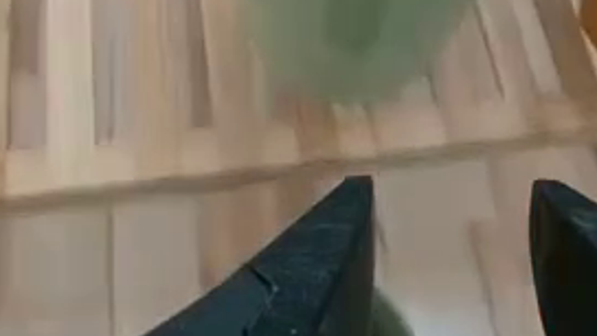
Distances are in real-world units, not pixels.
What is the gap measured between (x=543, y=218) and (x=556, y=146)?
0.677 feet

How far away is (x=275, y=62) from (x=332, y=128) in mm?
32

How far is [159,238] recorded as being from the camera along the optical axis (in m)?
0.43

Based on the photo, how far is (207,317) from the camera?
0.225 ft

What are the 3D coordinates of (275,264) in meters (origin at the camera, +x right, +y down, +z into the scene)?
(-0.002, 0.010, 0.079)

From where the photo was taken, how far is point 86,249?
0.43 m

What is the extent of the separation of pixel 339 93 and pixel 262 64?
1.28 inches

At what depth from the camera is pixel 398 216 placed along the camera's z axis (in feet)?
1.44

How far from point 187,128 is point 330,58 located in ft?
0.20

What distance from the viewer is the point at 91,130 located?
0.857 feet

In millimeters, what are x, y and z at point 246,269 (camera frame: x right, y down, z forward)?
(-5, 11, 79)

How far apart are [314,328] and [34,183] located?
0.21 meters

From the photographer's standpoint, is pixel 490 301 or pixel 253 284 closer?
pixel 253 284

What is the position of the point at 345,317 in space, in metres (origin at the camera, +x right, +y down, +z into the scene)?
(0.006, 0.017, 0.084)

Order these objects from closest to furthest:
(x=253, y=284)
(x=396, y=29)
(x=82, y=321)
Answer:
(x=253, y=284) < (x=396, y=29) < (x=82, y=321)

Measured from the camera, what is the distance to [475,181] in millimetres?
450

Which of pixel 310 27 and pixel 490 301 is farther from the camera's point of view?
pixel 490 301

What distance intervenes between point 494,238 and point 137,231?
0.21 metres

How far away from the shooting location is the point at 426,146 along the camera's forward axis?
0.27 m

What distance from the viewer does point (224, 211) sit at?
0.44m

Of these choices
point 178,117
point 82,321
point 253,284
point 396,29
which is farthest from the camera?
point 82,321

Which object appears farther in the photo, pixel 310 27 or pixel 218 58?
pixel 218 58

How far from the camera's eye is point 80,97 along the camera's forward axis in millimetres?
265
